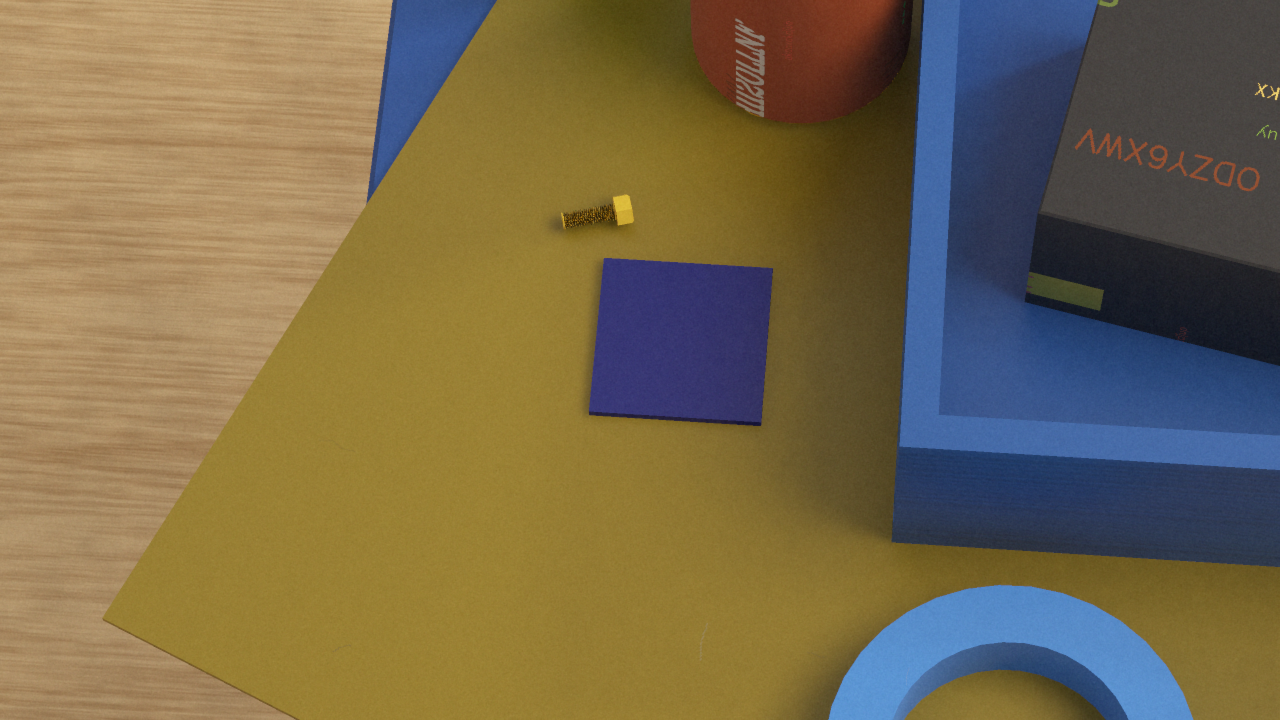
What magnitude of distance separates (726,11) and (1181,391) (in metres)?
0.191

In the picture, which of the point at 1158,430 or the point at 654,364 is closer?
the point at 1158,430

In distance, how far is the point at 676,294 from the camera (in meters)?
1.203

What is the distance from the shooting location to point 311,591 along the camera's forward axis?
3.825 feet

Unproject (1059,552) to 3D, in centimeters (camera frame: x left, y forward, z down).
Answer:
(-13.3, 116.3, 6.1)

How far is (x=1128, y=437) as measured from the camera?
1.098 m

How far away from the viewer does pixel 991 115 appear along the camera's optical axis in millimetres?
1228

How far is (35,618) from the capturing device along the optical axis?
5.982 feet

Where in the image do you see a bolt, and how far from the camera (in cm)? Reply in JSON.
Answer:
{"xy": [607, 211], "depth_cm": 121.4}

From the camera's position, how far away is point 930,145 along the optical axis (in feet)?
3.748

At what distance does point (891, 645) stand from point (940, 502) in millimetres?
47

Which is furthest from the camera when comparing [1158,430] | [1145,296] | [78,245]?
[78,245]

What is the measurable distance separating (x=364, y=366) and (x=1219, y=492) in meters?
0.282

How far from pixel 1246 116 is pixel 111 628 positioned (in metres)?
0.832

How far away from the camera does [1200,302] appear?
1.162 meters

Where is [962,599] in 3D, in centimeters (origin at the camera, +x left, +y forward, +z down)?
(-9.9, 113.2, 7.4)

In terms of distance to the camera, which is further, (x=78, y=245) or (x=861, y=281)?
(x=78, y=245)

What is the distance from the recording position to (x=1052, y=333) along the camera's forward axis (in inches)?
46.98
